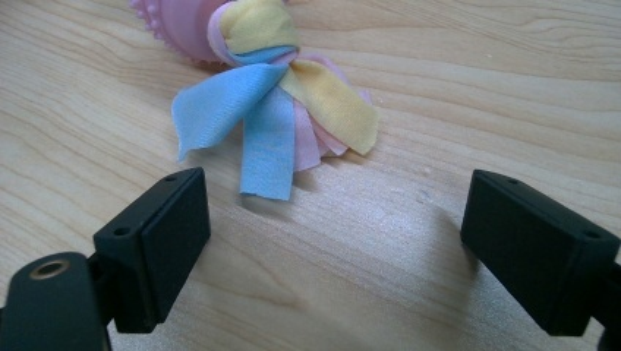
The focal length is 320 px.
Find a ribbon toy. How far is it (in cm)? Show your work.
Position in the image: (283, 91)
Endpoints: (172, 112), (330, 62)
Size in pixels = sqrt((330 - 172)^2 + (112 - 62)^2) = 166 px
Actual size: about 5.5 cm
Depth = focal length * actual size / size in pixels = 320 * 5.5 / 166 = 10.6 cm
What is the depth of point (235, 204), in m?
0.10
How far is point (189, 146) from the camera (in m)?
0.10
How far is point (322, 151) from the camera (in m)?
0.11
